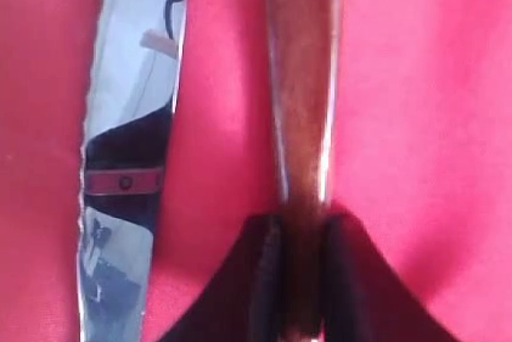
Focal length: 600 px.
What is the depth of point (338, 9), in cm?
10.3
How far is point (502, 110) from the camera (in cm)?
11.1
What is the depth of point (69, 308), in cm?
12.0
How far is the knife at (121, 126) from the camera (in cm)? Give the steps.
Actual span ≈ 1.6 cm
Opposite edges: (84, 121), (170, 133)
Span in the image = √((170 - 84)² + (133 - 121)²) = 87 px
Depth = focal length × actual span / span in the image = 600 × 1.6 / 87 = 11.0 cm
